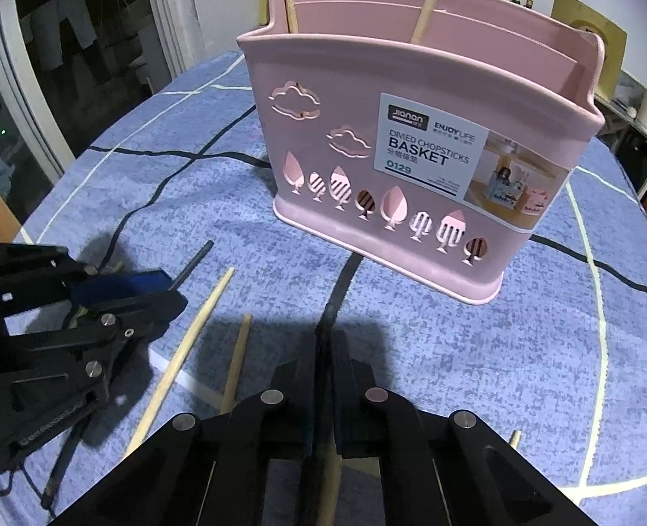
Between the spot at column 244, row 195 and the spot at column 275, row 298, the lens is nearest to the spot at column 275, row 298.
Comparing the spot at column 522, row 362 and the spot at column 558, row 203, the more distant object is the spot at column 558, row 203.
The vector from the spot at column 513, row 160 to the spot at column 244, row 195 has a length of 159 millimeters.
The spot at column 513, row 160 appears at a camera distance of 73 millimeters.
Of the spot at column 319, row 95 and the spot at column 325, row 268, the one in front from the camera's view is the spot at column 319, row 95.
